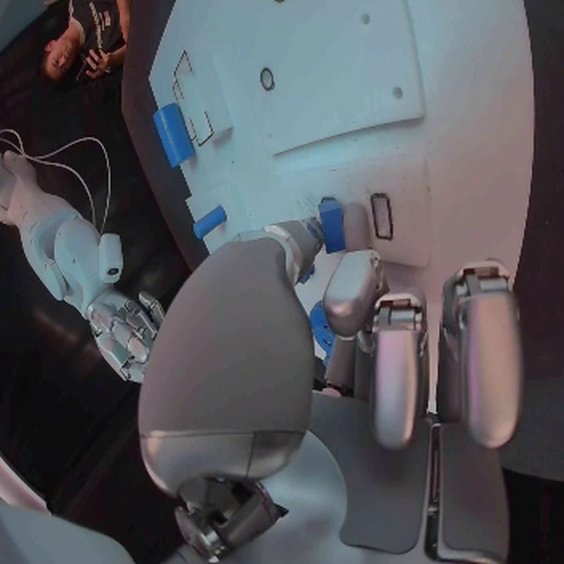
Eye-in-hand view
The spot at pixel 379,96 — depth (mm)? -> Close to 78 millimetres.
Check which of the spot at pixel 361,58 and the spot at pixel 256,206 is farther from the camera. -> Probably the spot at pixel 256,206.
How far is the spot at pixel 444,55 from where the picture was taken (mm)? -> It's about 53 millimetres away.
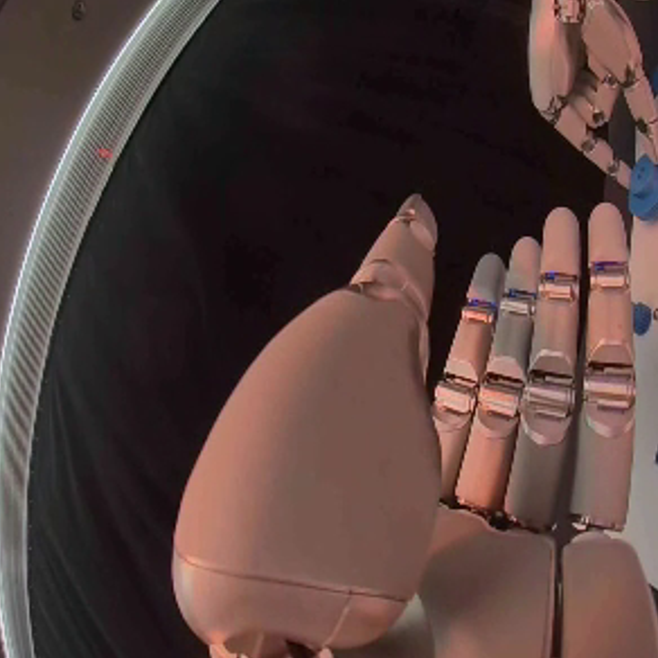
The spot at pixel 460,25 — depth (mm)? -> Close to 656 millimetres.
Check which of the spot at pixel 131,278 and the spot at pixel 230,296 is farther from the camera. -> Probably the spot at pixel 131,278.
How far is the spot at pixel 258,312 from where the picture was taken (mm)? -> It's about 681 millimetres away.
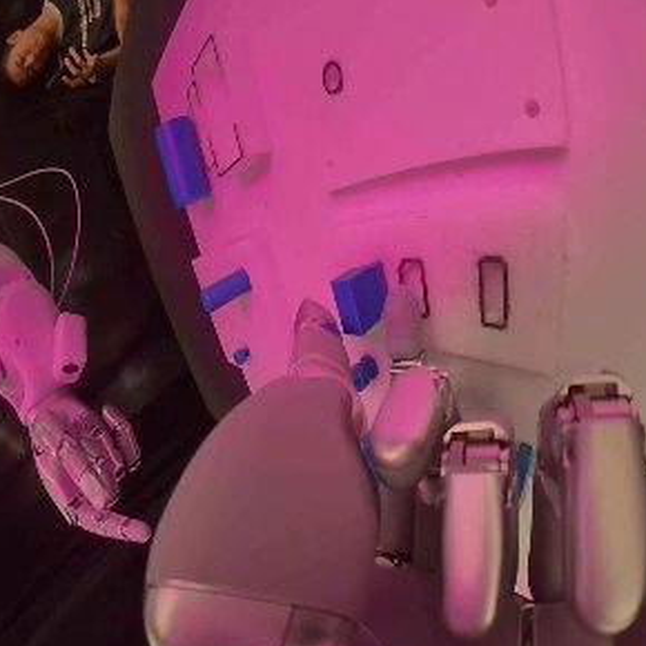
The spot at pixel 627,361 — depth (mm)? -> Close to 74 millimetres.
Check which of the spot at pixel 564,130 and the spot at pixel 522,341 is farther from the camera. -> Probably the spot at pixel 522,341.
How far is the spot at pixel 315,172 from where the picture was taken (mm)? -> It's about 159 millimetres away.
